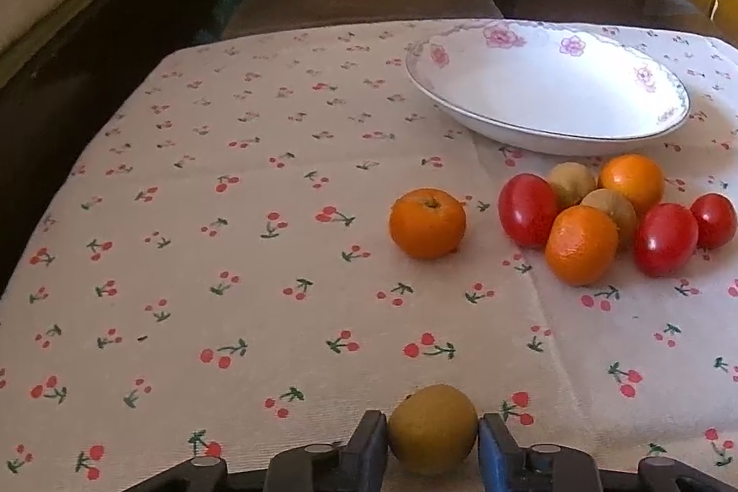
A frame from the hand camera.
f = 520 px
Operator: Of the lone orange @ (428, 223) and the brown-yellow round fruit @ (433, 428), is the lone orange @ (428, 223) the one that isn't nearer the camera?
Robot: Yes.
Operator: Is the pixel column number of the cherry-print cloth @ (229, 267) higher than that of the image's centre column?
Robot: No.
